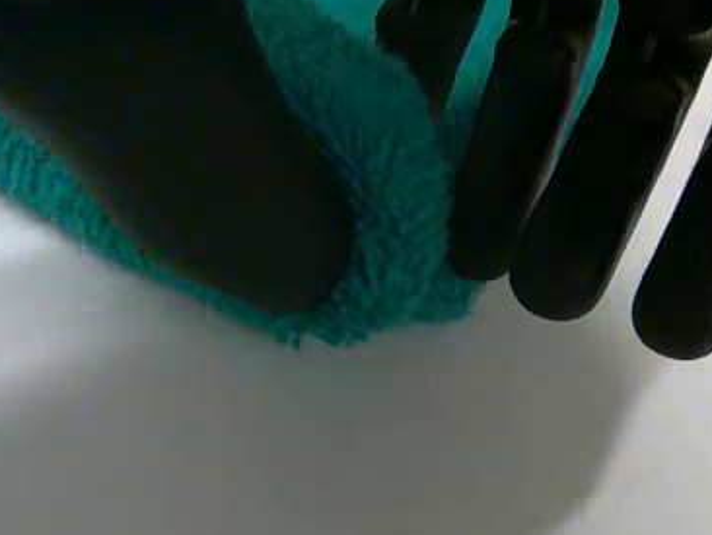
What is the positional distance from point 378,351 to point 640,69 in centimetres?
6.4

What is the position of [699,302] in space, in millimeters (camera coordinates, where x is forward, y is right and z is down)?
(107, 50, 5)

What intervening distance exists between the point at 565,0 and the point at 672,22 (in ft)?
0.07

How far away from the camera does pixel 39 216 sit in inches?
5.21

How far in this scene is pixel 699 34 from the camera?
116mm

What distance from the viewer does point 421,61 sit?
14.4 cm

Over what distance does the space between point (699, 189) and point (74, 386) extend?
0.10 metres

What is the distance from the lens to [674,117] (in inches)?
4.73

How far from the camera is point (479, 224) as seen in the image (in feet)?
0.44

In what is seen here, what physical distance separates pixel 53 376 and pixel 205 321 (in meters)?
0.03

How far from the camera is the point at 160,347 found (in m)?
0.12

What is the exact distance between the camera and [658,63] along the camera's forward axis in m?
0.12

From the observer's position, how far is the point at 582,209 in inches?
4.63

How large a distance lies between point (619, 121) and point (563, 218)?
1.8 centimetres

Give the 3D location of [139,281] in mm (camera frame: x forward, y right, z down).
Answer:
(130, -35, 2)

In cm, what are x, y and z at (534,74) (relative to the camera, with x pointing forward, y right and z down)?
(13.2, 3.1, -3.3)

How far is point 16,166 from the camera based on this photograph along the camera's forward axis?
0.442 ft
